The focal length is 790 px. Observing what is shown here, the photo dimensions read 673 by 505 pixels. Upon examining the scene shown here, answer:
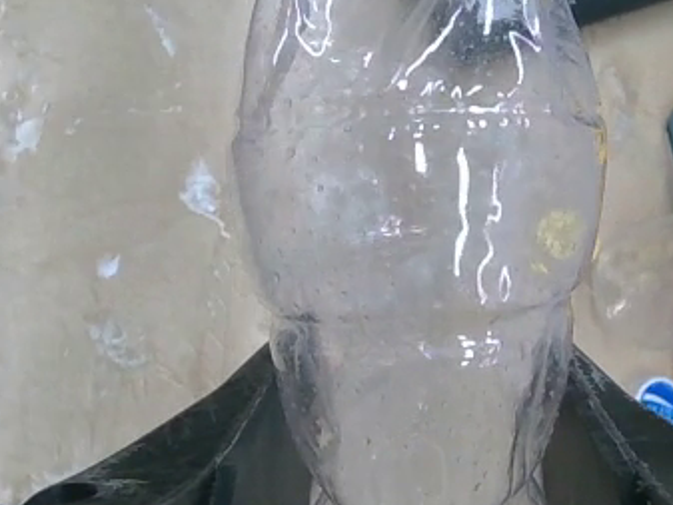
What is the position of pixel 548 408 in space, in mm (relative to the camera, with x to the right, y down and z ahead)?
(29, 22, 106)

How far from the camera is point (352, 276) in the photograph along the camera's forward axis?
9.7cm

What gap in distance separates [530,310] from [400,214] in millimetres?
22

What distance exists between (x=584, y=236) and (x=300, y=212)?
0.040 meters

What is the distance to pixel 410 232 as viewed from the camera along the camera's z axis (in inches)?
3.75

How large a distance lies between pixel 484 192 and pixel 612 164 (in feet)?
1.041

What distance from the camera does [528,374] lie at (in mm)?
103

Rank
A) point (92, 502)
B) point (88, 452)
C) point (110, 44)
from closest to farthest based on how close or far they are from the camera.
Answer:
point (92, 502)
point (88, 452)
point (110, 44)

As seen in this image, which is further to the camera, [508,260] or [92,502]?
[508,260]

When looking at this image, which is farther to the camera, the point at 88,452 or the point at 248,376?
the point at 88,452

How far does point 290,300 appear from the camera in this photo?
0.336 ft

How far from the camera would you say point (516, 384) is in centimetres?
10.2

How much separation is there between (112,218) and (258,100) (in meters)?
0.237

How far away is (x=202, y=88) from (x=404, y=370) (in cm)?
26.5

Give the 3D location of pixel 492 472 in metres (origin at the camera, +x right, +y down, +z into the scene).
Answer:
(0.021, 0.029, 0.103)

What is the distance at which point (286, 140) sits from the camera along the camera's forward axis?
10.0 cm

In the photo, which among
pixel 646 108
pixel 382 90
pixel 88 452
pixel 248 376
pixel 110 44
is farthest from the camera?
pixel 646 108

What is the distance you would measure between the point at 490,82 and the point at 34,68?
0.275m

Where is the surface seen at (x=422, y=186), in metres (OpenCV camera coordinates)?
(0.010, -0.008, 0.094)

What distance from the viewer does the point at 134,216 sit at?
1.081 feet

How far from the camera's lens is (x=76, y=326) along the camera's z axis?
1.046ft

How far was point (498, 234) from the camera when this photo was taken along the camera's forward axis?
96 mm

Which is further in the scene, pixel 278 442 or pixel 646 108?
pixel 646 108
